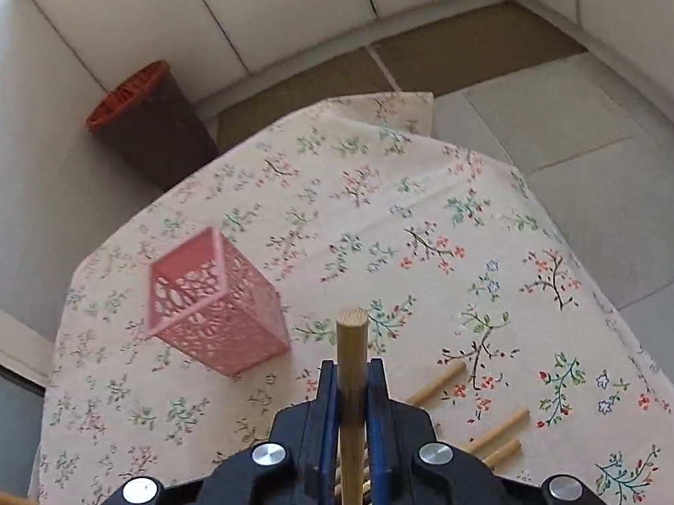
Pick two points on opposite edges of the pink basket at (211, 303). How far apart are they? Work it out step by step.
Real span ~ 12.2 cm
Opposite edges: (159, 257), (263, 361)
Span in pixels = sqrt((263 - 159)**2 + (361 - 257)**2) = 147 px
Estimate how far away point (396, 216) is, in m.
0.38
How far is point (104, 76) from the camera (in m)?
0.96
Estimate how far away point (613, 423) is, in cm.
22.2
